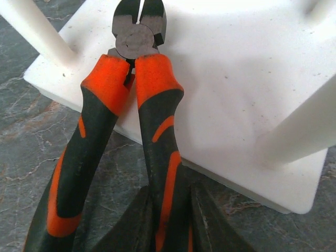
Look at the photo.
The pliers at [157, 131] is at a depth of 2.9 inches.
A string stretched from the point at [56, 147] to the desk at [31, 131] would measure 0.8 inches.
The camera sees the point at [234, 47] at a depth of 4.2 inches.
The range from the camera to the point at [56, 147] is 4.5 inches.
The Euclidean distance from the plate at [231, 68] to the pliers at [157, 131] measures 2.2 inches.
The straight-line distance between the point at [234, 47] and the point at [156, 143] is 2.8 inches.
